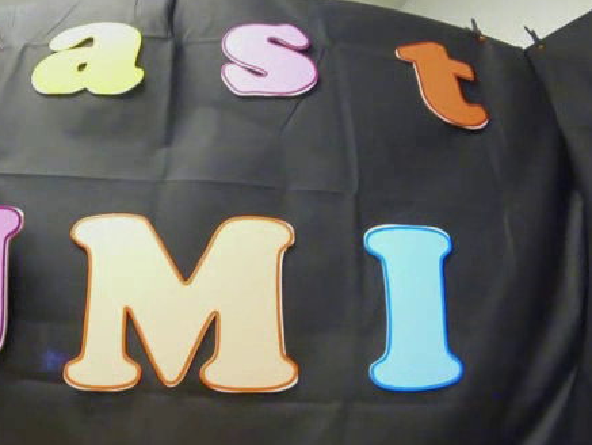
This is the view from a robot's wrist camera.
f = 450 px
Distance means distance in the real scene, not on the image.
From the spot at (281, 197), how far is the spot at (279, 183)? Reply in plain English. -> Estimated: 30 millimeters.
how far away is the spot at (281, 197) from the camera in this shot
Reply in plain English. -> That's 764 millimeters.
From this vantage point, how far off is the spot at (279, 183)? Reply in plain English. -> Somewhere near 776 millimeters.
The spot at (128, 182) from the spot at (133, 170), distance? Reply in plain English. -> Around 30 millimeters, point to point.
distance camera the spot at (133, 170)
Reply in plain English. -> 728 millimeters.
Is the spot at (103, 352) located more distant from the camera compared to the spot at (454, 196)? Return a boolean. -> False
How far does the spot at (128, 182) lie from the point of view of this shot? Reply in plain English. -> Close to 714 millimeters.
